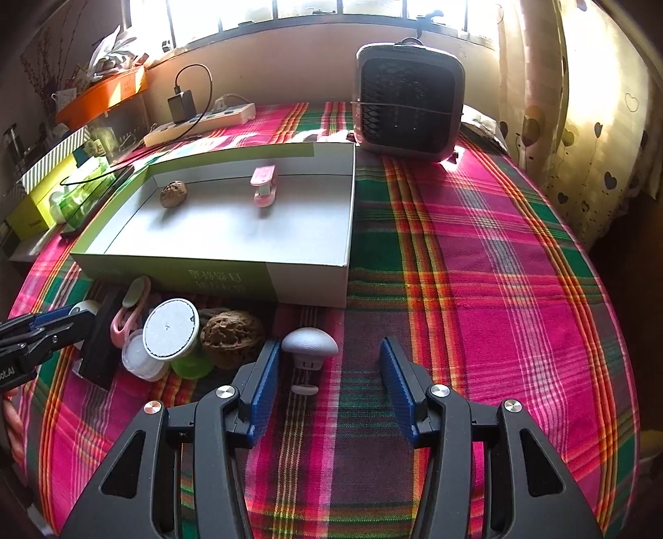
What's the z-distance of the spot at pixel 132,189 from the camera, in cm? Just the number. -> 20.6
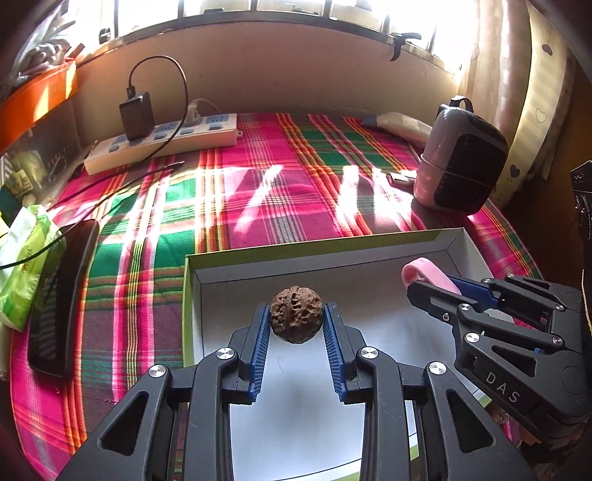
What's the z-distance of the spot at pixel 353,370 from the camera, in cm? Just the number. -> 7.3
